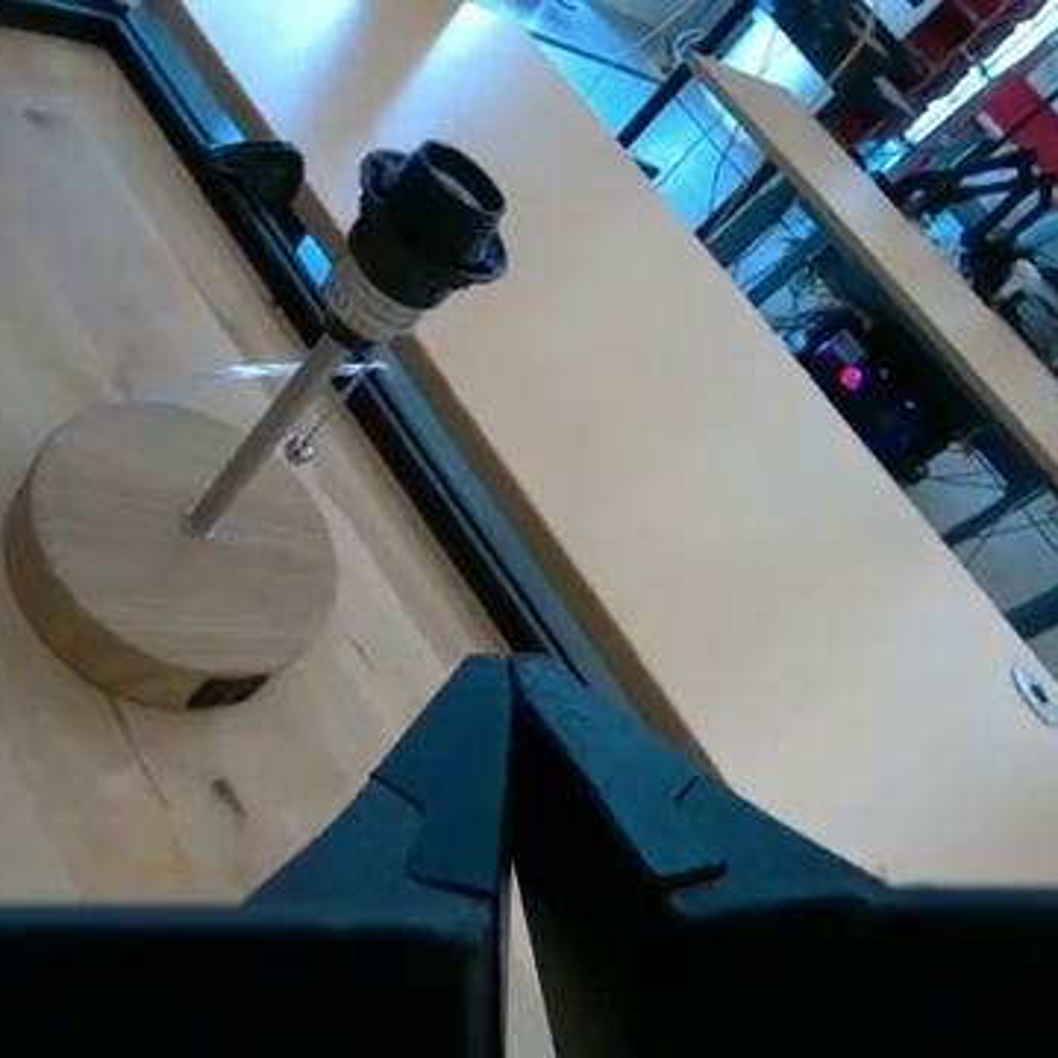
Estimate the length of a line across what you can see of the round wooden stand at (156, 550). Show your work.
Physical span ≈ 12.9 cm
Edges: (35, 464), (298, 652)
Span in pixels = √((298 - 35)² + (652 - 464)²) = 323 px
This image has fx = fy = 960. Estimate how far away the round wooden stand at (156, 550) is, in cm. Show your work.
Depth = focal length × physical span / span in pixels = 960 × 12.9 / 323 = 38.3 cm
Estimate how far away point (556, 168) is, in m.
1.11
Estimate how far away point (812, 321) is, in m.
3.05
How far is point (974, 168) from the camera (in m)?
3.01
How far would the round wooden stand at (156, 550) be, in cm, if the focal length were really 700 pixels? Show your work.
Depth = focal length × physical span / span in pixels = 700 × 12.9 / 323 = 28.0 cm
